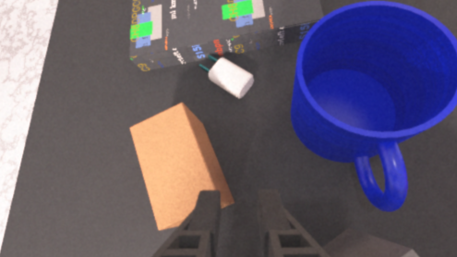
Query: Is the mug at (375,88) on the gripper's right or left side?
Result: right
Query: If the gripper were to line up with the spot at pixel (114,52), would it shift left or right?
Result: left
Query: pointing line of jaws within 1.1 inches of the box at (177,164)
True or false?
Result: False
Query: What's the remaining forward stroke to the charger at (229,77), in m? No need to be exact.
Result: 0.11
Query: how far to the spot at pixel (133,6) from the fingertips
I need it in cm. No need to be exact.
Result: 24
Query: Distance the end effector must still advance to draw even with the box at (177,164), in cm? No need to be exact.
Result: 4
